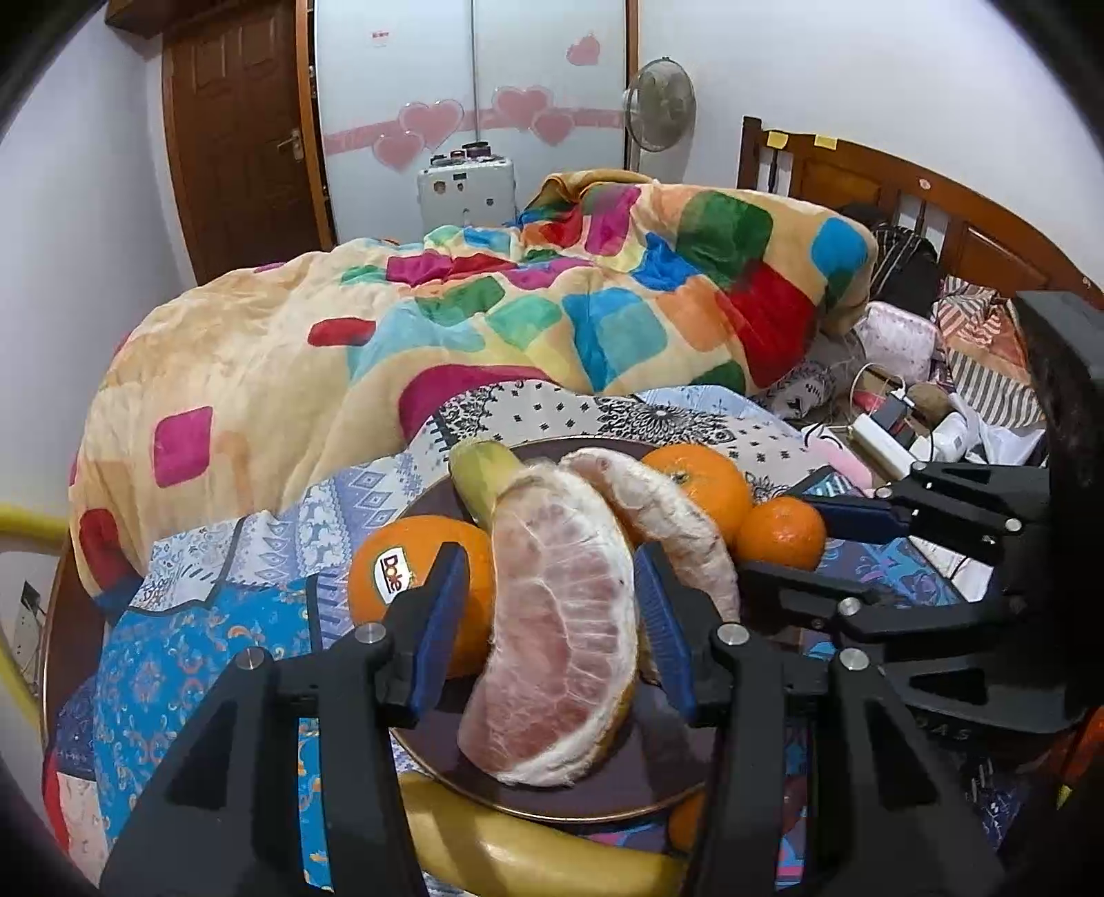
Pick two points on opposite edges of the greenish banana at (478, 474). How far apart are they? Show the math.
True size ≈ 3.4 cm
Endpoints: (464, 503), (496, 441)
Size in pixels = √((496 - 464)² + (503 - 441)²) = 70 px
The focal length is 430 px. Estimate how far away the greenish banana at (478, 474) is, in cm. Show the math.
Distance from the camera = focal length × true size / size in pixels = 430 × 3.4 / 70 = 20.9 cm
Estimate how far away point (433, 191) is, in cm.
129.3
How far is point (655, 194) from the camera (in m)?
0.616
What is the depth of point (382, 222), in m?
1.556
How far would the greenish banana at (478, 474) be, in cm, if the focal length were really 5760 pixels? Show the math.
Distance from the camera = focal length × true size / size in pixels = 5760 × 3.4 / 70 = 279.8 cm
